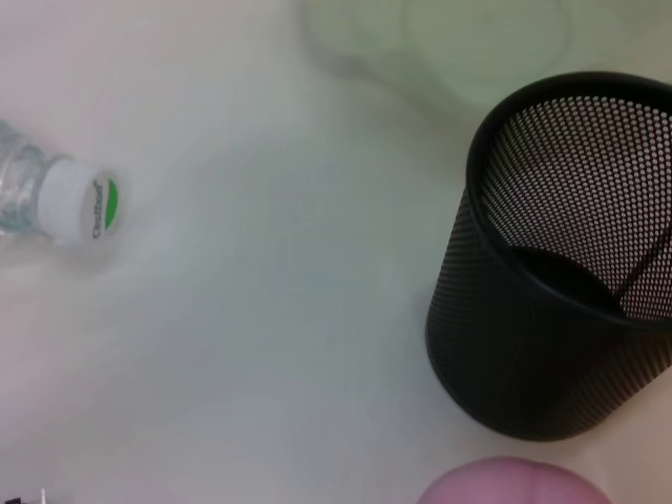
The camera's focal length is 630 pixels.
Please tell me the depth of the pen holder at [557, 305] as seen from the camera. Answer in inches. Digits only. 6.1
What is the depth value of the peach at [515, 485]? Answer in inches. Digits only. 8.7
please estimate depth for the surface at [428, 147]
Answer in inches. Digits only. 12.2
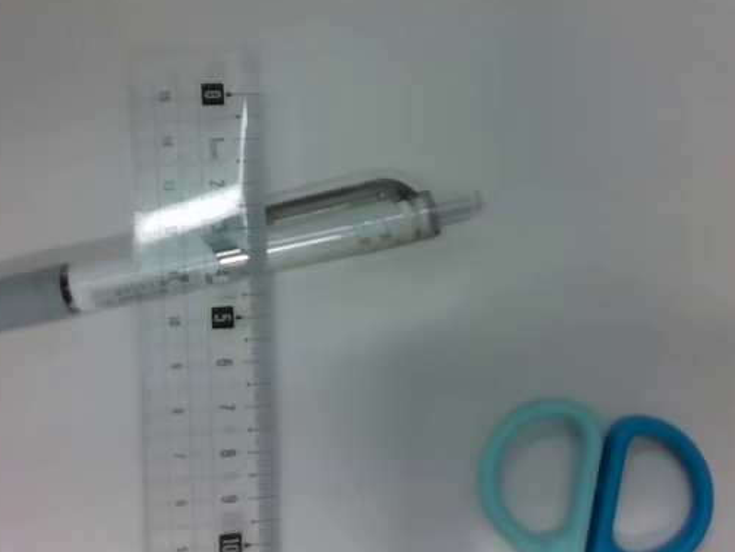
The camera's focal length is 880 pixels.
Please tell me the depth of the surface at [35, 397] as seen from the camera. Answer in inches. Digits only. 8.1
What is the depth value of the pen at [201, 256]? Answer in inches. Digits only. 8.1
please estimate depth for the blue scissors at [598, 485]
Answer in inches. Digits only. 7.9
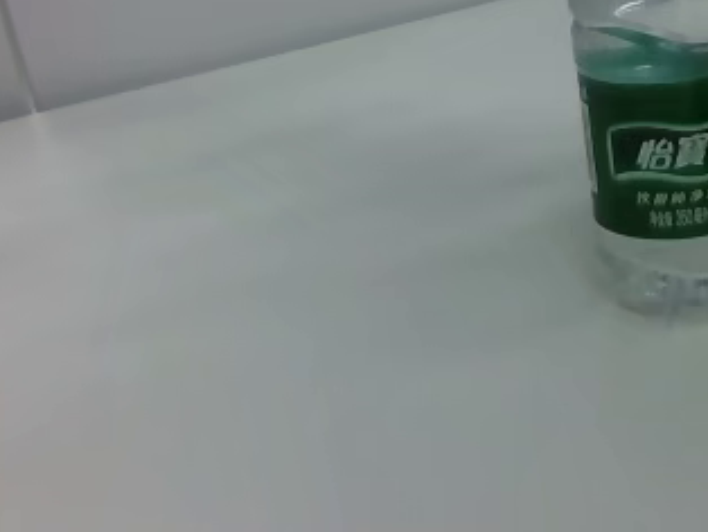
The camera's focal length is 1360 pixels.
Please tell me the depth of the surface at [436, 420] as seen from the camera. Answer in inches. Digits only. 16.6
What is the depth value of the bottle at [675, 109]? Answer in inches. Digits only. 15.9
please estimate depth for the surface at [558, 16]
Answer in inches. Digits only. 33.4
